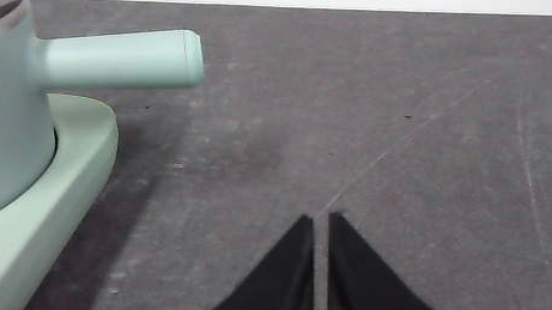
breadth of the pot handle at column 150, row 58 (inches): 1
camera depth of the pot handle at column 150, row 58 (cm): 28
